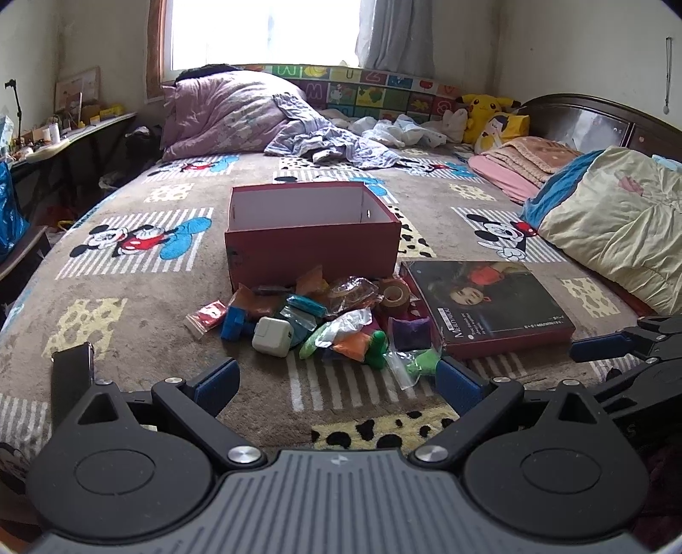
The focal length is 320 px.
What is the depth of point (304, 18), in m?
1.39
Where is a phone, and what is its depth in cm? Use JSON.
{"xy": [73, 367], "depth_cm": 31.6}
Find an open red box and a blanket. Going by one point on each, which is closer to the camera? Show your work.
Open red box: at (311, 252), depth ≈ 48.9 cm
Blanket: at (128, 307), depth ≈ 43.5 cm
Comparison: 43.5 < 48.9
Answer: blanket
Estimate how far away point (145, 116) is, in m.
1.50
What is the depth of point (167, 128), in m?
1.23
